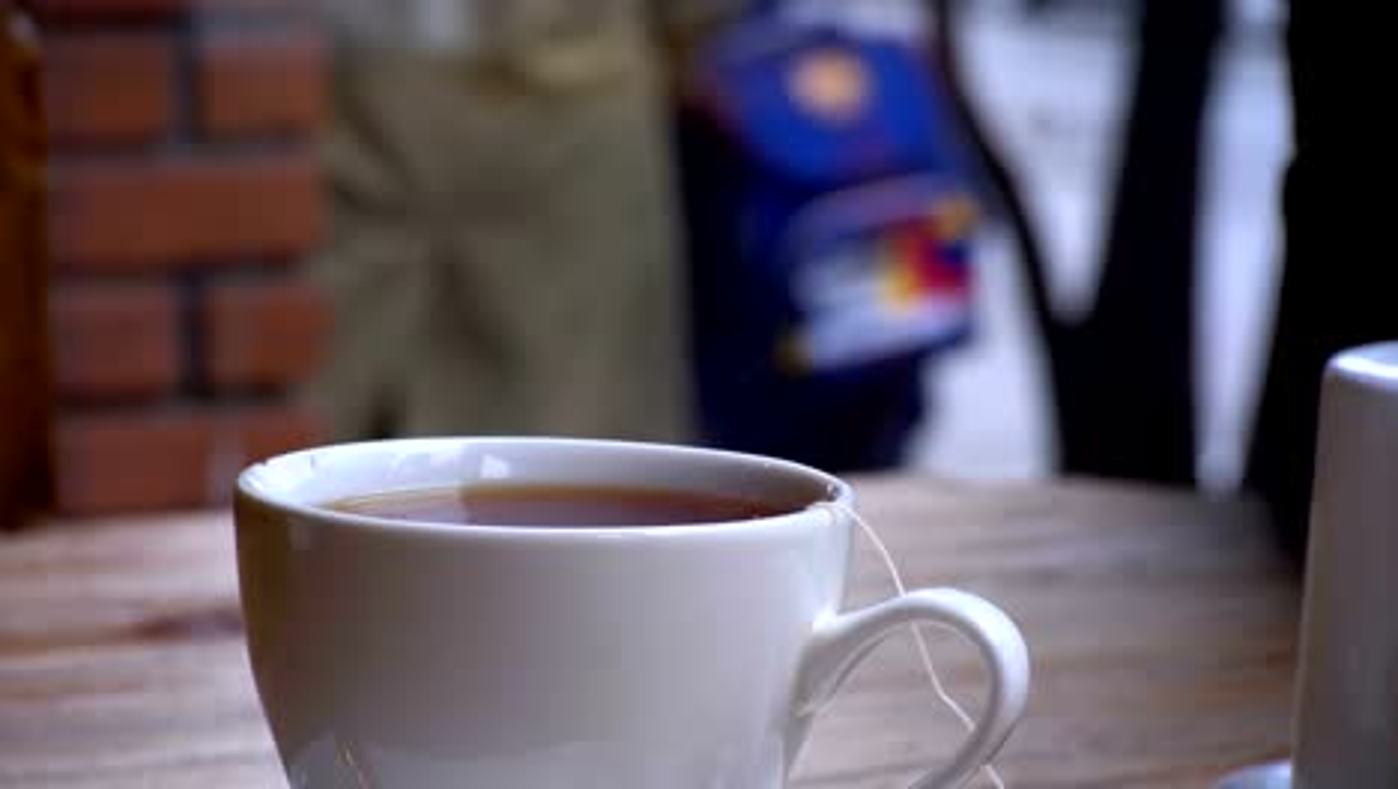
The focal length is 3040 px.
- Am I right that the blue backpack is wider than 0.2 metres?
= Yes.
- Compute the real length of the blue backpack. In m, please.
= 0.41
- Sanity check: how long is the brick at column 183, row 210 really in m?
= 0.19
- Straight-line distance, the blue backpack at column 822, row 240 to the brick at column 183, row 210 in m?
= 0.80
